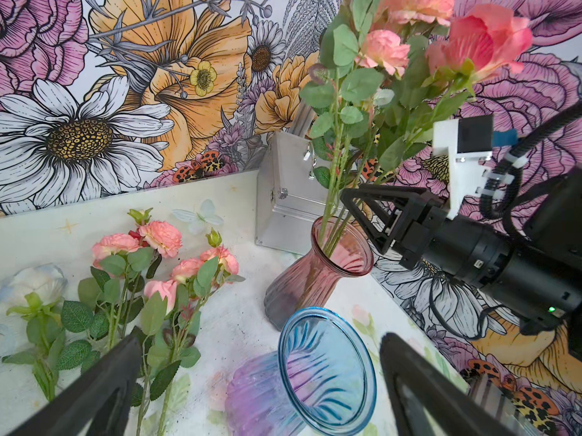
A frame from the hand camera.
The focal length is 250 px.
Which direction, right or left, must x grow across the image so that the pink rose at (x=160, y=233) gets a larger x than the pink vase?
left
Which side of the pink vase, right or left from the camera's view, is nearer to the pink rose at (x=160, y=233) for a hand to reach in?
left
